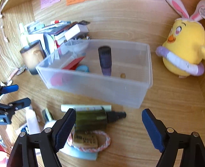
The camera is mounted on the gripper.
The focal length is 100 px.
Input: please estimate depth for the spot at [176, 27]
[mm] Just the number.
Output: 174
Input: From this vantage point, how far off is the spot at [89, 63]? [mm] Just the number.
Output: 318
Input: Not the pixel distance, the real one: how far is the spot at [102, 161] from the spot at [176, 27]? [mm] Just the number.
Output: 346
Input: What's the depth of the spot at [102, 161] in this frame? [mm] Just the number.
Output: 123
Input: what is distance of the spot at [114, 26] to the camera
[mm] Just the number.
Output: 330
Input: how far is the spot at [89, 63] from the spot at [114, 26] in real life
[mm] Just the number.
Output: 176
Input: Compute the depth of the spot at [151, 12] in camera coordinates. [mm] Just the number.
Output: 240
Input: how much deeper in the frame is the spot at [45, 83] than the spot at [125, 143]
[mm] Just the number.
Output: 101
